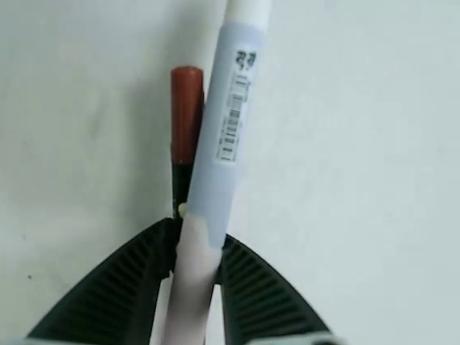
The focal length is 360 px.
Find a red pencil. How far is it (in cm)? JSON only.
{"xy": [187, 104], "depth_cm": 11.0}
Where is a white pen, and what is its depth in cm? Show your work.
Position in the image: (221, 119)
Opposite edges: (190, 187), (232, 196)
Apparent size = √((232 − 190)² + (196 − 187)²) = 43 px
True size ≈ 1.3 cm
Distance = focal length × true size ÷ apparent size = 360 × 1.3 ÷ 43 = 10.9 cm
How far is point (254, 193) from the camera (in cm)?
14.5
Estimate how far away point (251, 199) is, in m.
0.145
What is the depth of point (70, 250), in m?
0.140
